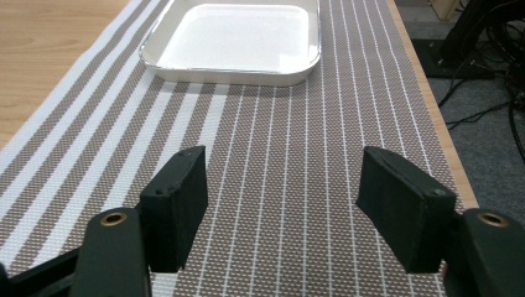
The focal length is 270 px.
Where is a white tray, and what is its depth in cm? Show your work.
Location: (232, 42)
Endpoints: (144, 43), (318, 43)
Size in the image = 318 - 144 = 174 px
Real size ~ 15.3 cm
Distance = focal length * real size / size in the image = 270 * 15.3 / 174 = 23.7 cm
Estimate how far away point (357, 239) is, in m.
0.143
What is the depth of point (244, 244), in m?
0.144
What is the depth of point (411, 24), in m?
1.541
